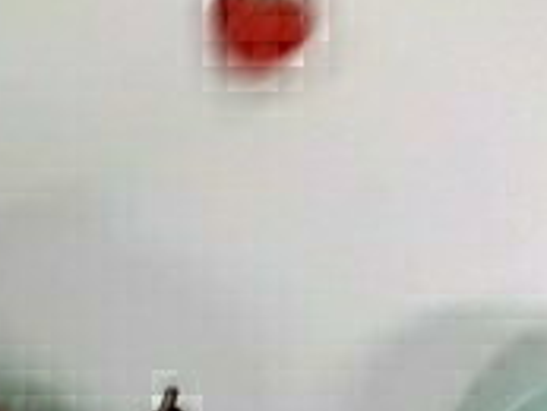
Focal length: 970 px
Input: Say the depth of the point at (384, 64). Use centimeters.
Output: About 43.5 cm
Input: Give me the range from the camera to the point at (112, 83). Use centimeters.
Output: About 42.2 cm
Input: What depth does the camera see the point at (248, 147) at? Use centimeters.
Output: About 42.6 cm
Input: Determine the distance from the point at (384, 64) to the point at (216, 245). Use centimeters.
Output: About 10.8 cm
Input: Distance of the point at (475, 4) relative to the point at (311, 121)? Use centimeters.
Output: About 8.9 cm
